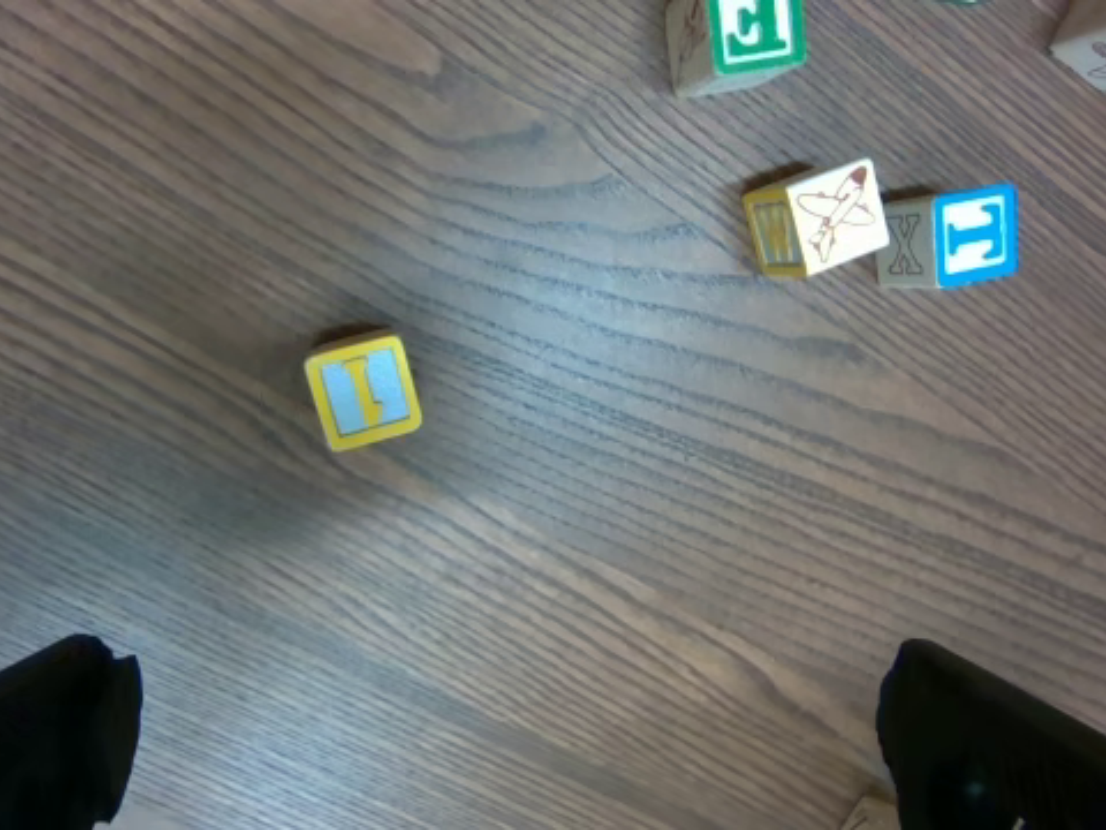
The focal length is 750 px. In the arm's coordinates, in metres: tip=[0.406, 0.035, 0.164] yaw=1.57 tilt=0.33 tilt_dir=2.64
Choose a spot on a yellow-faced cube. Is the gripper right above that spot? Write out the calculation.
Yellow-faced cube: pixel (358, 376)
Going straight down, the gripper lands at: (401, 433)
Offset right in the picture ≈ -0.015 m
Offset up in the picture ≈ 0.023 m
Picture right, in the arm's axes = (cos(yaw), sin(yaw)) = (cos(1.57), sin(1.57)) = (0.001, 1.000)
Picture up, in the arm's axes = (-sin(yaw), cos(yaw)) = (-1.000, 0.001)
Move = offset right × picture right + offset up × picture up = -0.015 × (0.001, 1.000) + 0.023 × (-1.000, 0.001) = (-0.023, -0.015) m
New position = tip + move = (0.406, 0.035) + (-0.023, -0.015) = (0.383, 0.020) m
Length of the move = √((-0.023)² + (-0.015)²) = 0.027 m
Lined up (within 0.02 m)? 0.027 ≥ 0.02, so no
